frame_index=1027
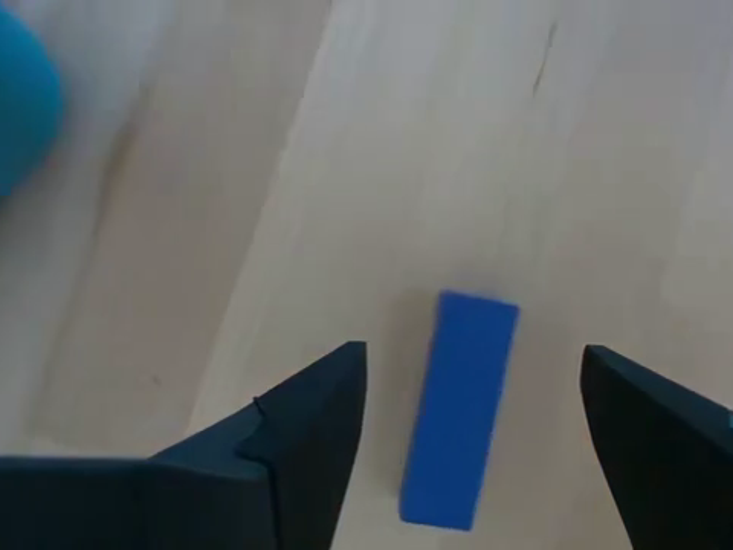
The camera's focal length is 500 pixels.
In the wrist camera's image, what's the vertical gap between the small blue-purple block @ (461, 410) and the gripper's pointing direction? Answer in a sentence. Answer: You need 4.2 cm down.
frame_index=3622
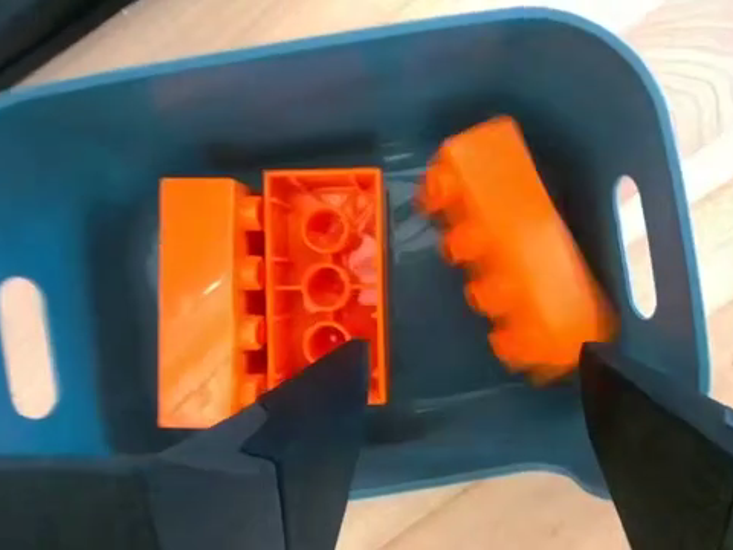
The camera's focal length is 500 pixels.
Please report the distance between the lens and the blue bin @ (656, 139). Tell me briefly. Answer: Roughly 11.2 cm from the viewpoint.
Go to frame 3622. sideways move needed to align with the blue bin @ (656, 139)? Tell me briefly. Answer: Should be 4.1 cm to the right.
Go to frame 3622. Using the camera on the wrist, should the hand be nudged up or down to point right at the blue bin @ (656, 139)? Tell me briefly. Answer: Up in the wrist-cam view.
